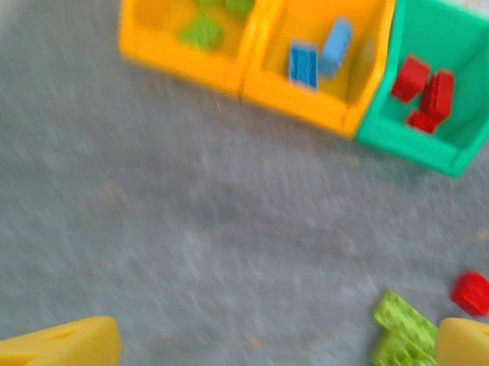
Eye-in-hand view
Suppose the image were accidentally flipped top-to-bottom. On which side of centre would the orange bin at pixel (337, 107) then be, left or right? Right
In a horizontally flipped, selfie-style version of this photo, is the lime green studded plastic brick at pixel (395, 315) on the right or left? Left
